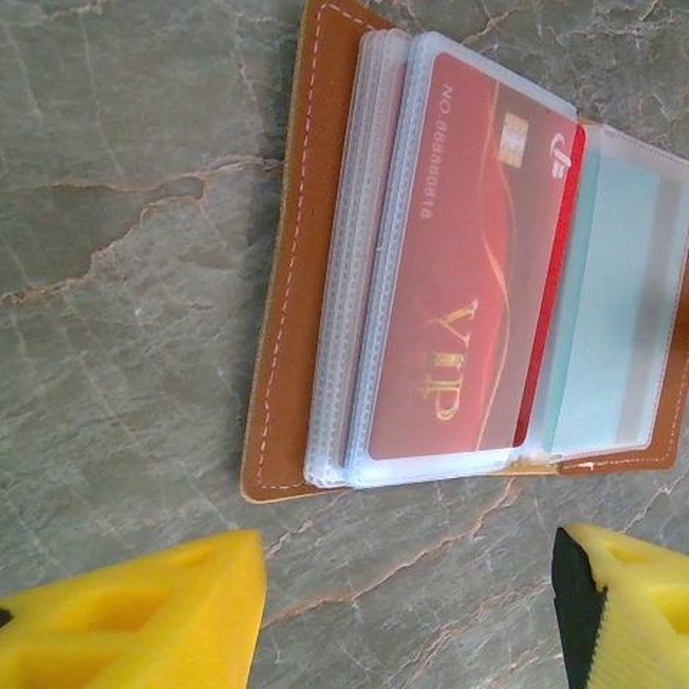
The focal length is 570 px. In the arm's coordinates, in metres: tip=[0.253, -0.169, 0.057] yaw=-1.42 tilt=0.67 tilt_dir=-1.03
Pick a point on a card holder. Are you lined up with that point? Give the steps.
Card holder: at (282, 345)
Where the gripper would land if lowered straight down: (317, 483)
Offset right in the picture ≈ -0.005 m
Offset up in the picture ≈ 0.030 m
Picture right, in the arm's axes = (cos(yaw), sin(yaw)) = (cos(-1.42), sin(-1.42)) = (0.150, -0.989)
Picture up, in the arm's axes = (-sin(yaw), cos(yaw)) = (0.989, 0.150)
Move = offset right · picture right + offset up · picture up = -0.005 · (0.150, -0.989) + 0.030 · (0.989, 0.150) = (0.029, 0.009) m
Target = tip + move = (0.253, -0.169) + (0.029, 0.009) = (0.282, -0.160) m
Length of the move = √(0.029² + 0.009²) = 0.030 m
Lined up (within 0.02 m)? 0.030 ≥ 0.02, so no
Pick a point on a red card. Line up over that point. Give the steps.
Red card: at (452, 286)
Where the gripper would land if lowered straight down: (317, 483)
Offset right in the picture ≈ 0.033 m
Offset up in the picture ≈ 0.040 m
Picture right, in the arm's axes = (cos(yaw), sin(yaw)) = (cos(-1.42), sin(-1.42)) = (0.150, -0.989)
Picture up, in the arm's axes = (-sin(yaw), cos(yaw)) = (0.989, 0.150)
Move = offset right · picture right + offset up · picture up = 0.033 · (0.150, -0.989) + 0.040 · (0.989, 0.150) = (0.045, -0.027) m
Target = tip + move = (0.253, -0.169) + (0.045, -0.027) = (0.298, -0.196) m
Length of the move = √(0.045² + (-0.027)²) = 0.052 m
Already lined up (within 0.02 m)? 0.052 ≥ 0.02, so no
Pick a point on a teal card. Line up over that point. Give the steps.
Teal card: at (623, 302)
Where the gripper would land if lowered straight down: (317, 483)
Offset right in the picture ≈ 0.104 m
Offset up in the picture ≈ 0.030 m
Picture right, in the arm's axes = (cos(yaw), sin(yaw)) = (cos(-1.42), sin(-1.42)) = (0.150, -0.989)
Picture up, in the arm's axes = (-sin(yaw), cos(yaw)) = (0.989, 0.150)
Move = offset right · picture right + offset up · picture up = 0.104 · (0.150, -0.989) + 0.030 · (0.989, 0.150) = (0.045, -0.098) m
Target = tip + move = (0.253, -0.169) + (0.045, -0.098) = (0.298, -0.267) m
Length of the move = √(0.045² + (-0.098)²) = 0.108 m
Already lined up (within 0.02 m)? 0.108 ≥ 0.02, so no
